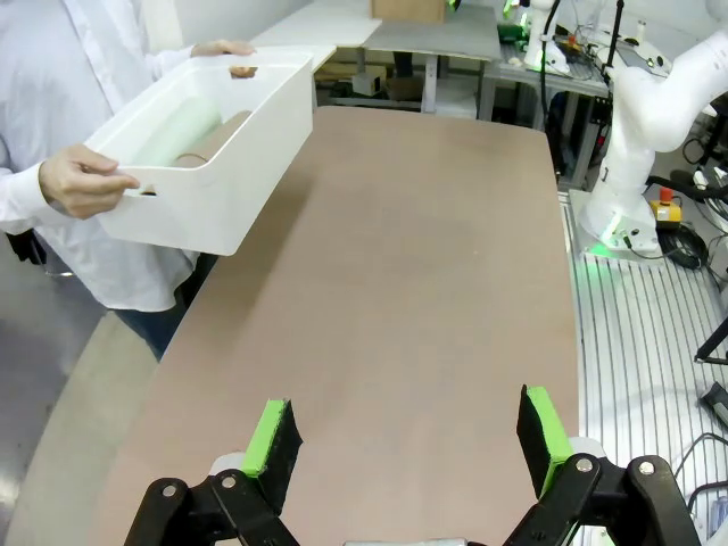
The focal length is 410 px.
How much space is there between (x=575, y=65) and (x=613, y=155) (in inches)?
57.78

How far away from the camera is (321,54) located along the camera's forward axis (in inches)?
55.83

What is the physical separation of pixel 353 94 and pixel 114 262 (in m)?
2.335

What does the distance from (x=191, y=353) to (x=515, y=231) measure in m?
0.584

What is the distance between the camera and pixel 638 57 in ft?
6.326

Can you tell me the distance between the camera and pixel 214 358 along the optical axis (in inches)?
22.27

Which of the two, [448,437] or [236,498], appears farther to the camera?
[448,437]

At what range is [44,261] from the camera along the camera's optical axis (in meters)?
1.852

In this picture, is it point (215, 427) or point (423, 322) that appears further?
point (423, 322)

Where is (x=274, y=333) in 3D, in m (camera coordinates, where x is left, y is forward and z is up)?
(0.132, 0.591, -0.078)

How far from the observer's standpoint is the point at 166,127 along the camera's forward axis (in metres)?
0.537

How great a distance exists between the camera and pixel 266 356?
1.860 ft

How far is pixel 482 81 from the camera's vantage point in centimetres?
178.9

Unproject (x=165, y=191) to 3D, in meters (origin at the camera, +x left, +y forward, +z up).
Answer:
(0.212, 0.397, 0.094)

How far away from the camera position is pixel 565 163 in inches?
82.11

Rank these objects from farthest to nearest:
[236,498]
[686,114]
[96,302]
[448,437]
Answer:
[96,302] → [686,114] → [448,437] → [236,498]

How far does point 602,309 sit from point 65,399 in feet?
6.567

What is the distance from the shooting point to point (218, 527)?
91 mm

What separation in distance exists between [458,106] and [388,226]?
1.641 metres

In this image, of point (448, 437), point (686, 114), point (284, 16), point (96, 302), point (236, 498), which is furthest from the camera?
point (284, 16)

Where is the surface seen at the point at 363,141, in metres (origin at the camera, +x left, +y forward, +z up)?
(0.004, 0.924, 0.322)

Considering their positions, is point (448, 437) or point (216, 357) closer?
point (448, 437)

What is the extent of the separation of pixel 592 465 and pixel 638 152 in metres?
0.862
